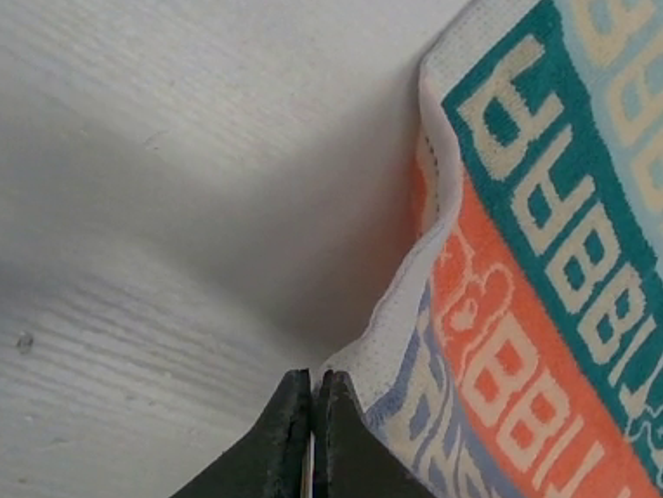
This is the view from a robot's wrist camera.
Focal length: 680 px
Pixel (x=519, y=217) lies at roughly 25 centimetres from the camera.
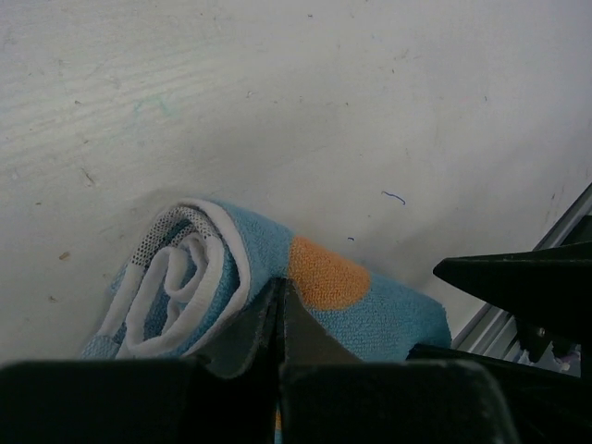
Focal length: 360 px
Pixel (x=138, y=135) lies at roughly 14 centimetres from the camera.
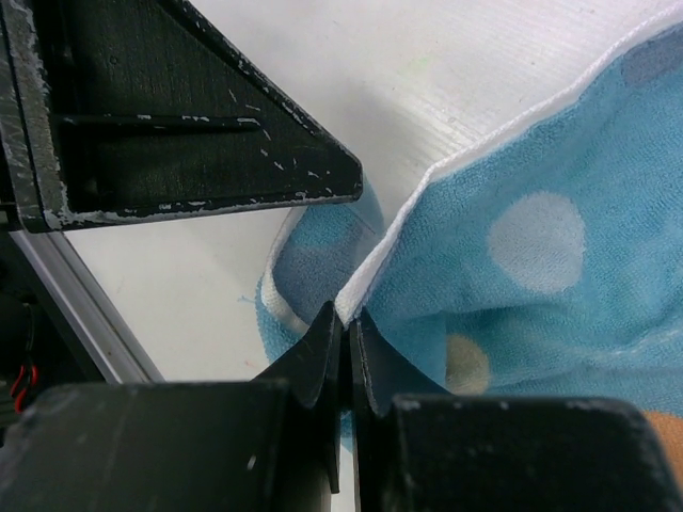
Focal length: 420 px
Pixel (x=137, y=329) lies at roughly 29 centimetres from the camera.
